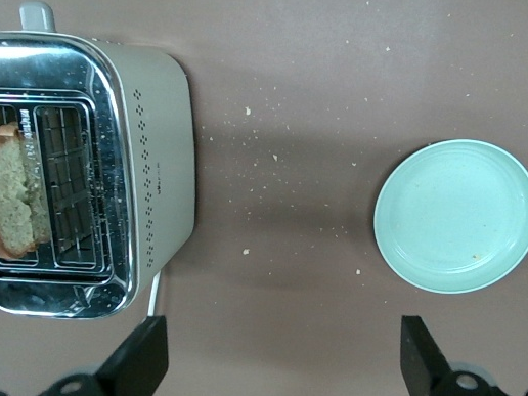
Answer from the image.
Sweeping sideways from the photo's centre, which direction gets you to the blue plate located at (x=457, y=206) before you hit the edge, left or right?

right

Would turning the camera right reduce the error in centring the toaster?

no

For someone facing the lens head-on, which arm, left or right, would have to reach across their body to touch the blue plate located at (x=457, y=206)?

right

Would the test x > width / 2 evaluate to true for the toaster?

no

